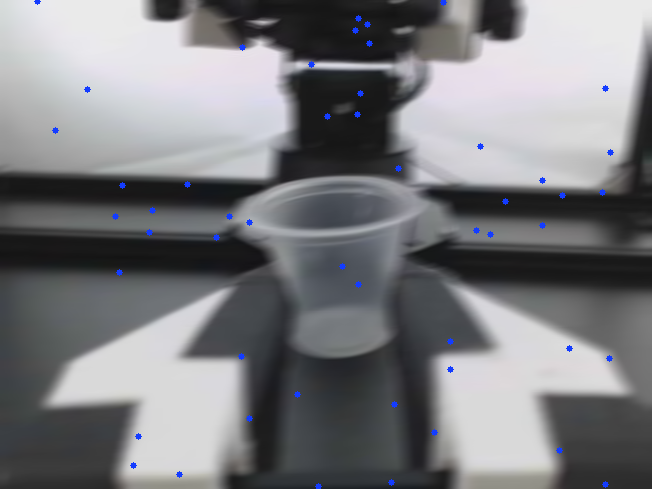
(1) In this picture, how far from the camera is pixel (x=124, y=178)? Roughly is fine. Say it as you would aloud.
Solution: Seventy-five centimetres
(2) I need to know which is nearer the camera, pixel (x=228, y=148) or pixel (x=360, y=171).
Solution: Pixel (x=360, y=171)
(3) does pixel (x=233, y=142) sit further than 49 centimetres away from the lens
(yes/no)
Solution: Yes
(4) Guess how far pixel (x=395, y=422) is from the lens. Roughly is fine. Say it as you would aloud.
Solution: Thirty-six centimetres
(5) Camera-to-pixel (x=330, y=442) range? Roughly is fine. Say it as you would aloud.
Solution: Thirty-five centimetres
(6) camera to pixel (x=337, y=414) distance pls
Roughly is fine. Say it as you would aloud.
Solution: Thirty-seven centimetres
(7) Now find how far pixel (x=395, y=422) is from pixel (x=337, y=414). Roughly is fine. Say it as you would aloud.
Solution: Three centimetres
